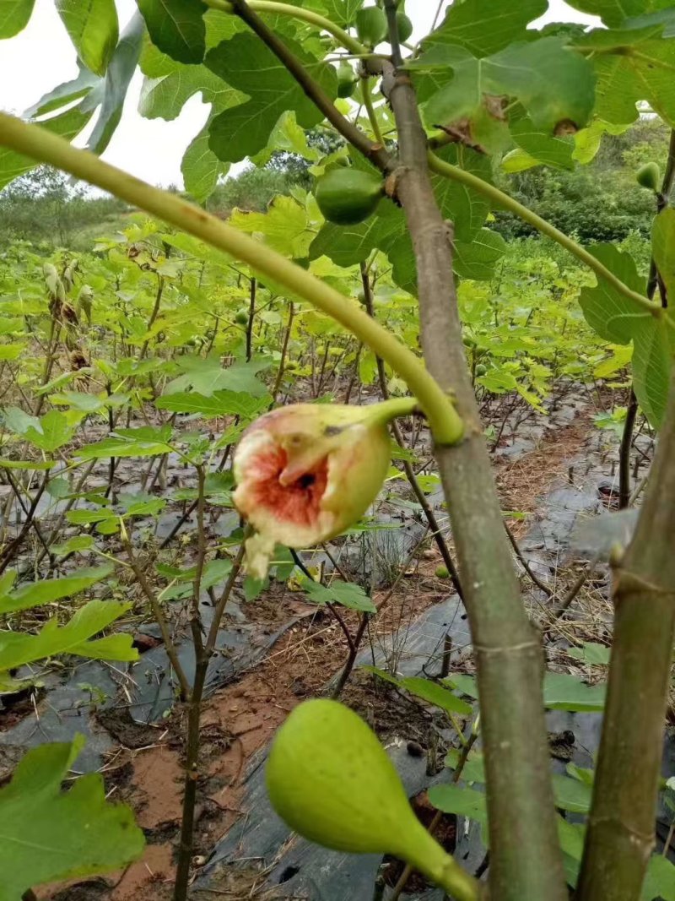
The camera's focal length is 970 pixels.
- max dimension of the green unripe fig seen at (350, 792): 0.080 m
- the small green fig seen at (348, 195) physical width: 0.031 m
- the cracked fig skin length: 0.076 m
